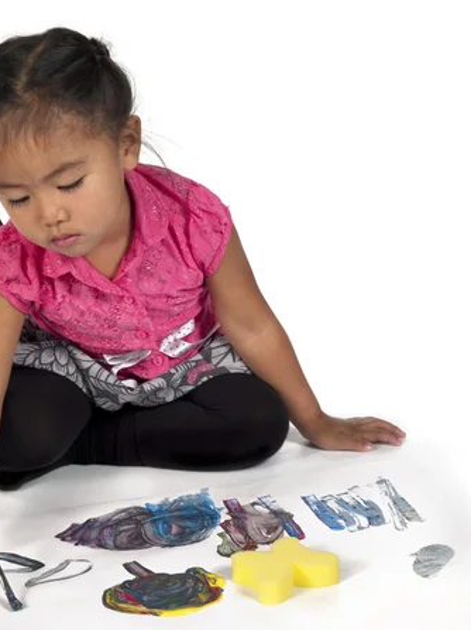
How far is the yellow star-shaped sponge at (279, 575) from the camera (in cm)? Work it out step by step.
Endpoints: (236, 585), (334, 554)
Actual size ≈ 13.7 cm
Size in the image = √((334 - 236)² + (585 - 554)²) = 103 px
Focal length ≈ 1320 px
Depth = focal length · actual size / size in the image = 1320 · 13.7 / 103 = 175.6 cm
